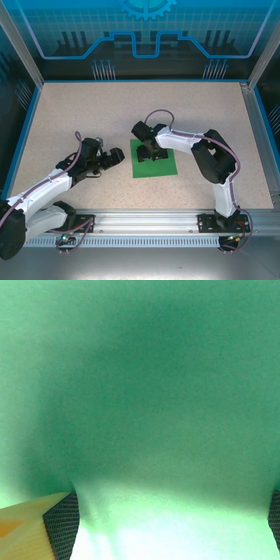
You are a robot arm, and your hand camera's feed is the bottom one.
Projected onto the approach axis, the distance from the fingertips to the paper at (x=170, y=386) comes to 0.7cm.
